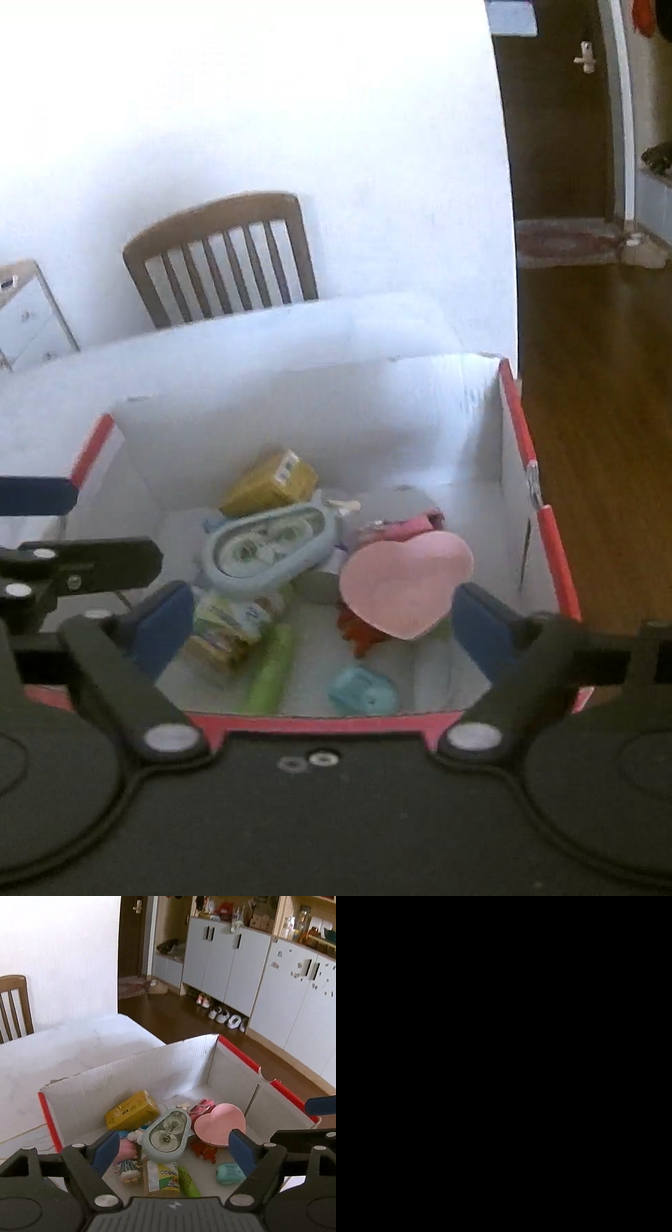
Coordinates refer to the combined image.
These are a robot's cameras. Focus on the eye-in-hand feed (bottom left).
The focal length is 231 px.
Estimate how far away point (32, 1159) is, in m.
0.081
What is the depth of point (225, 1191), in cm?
27.9
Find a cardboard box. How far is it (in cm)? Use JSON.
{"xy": [238, 1054], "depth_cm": 34.6}
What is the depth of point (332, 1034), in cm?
144.0
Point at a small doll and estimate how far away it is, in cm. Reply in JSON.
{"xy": [127, 1150], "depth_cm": 28.7}
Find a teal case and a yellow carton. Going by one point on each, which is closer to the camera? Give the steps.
Teal case: at (229, 1174), depth ~ 27.7 cm
Yellow carton: at (132, 1109), depth ~ 30.5 cm
Depths: 27.7 < 30.5
Closer to the camera: teal case
